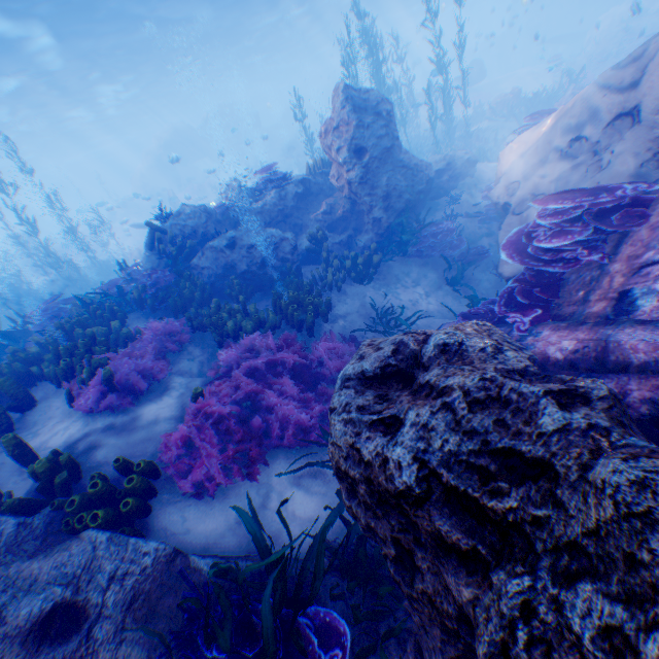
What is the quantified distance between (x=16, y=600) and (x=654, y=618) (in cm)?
417

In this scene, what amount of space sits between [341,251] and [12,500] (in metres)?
8.41

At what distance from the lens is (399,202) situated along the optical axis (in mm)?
9227

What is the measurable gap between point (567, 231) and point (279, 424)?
16.0 feet

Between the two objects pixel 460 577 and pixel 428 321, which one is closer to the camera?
pixel 460 577

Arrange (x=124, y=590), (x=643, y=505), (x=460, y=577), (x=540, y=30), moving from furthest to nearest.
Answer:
(x=540, y=30) → (x=124, y=590) → (x=460, y=577) → (x=643, y=505)

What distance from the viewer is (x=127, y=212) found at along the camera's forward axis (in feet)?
121

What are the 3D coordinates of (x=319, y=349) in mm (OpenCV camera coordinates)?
(-190, 390, 6398)

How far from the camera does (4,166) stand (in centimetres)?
4525

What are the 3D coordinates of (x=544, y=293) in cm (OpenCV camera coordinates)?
(294, -49, 452)

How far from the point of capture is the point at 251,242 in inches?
336

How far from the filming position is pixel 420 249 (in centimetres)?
927

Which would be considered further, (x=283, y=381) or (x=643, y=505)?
(x=283, y=381)

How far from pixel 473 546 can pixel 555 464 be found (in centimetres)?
57

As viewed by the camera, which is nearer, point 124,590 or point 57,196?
point 124,590

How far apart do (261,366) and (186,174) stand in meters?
43.3

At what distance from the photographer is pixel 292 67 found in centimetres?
5344

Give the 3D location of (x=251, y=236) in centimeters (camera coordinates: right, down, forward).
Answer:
(-204, -244, 864)

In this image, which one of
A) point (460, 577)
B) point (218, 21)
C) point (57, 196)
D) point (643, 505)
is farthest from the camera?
point (218, 21)

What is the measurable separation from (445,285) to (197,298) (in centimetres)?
646

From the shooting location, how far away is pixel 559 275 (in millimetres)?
4617

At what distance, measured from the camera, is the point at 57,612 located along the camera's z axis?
110 inches

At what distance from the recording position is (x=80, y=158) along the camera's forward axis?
203 ft
